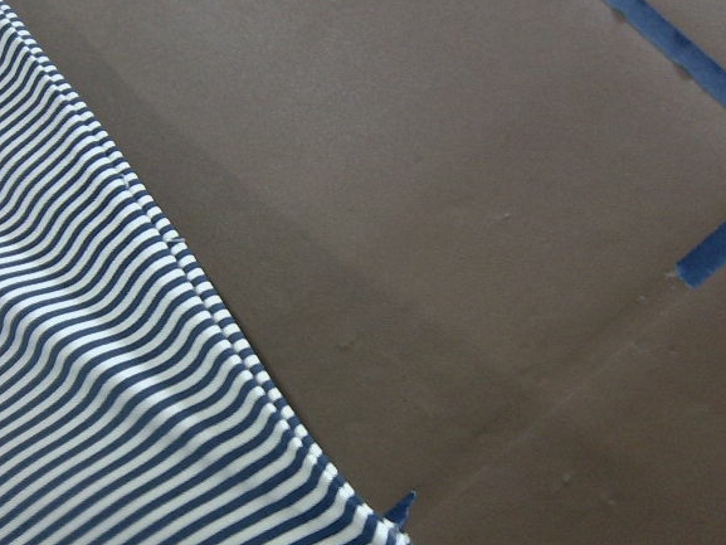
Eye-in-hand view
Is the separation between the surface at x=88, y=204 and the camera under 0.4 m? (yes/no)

Yes.

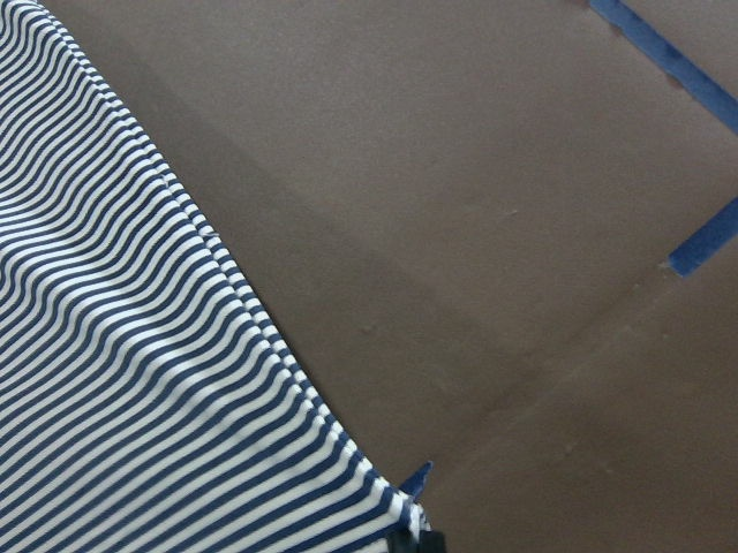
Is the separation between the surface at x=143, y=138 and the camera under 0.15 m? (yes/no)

No.

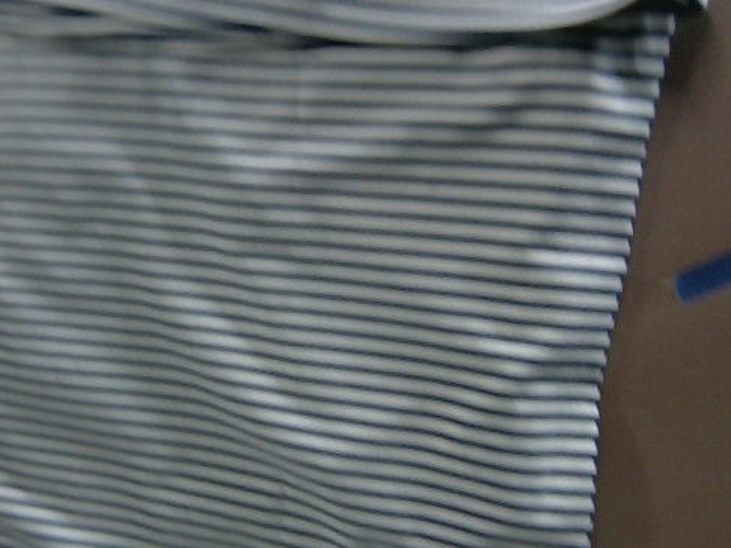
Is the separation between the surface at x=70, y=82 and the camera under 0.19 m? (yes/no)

No.

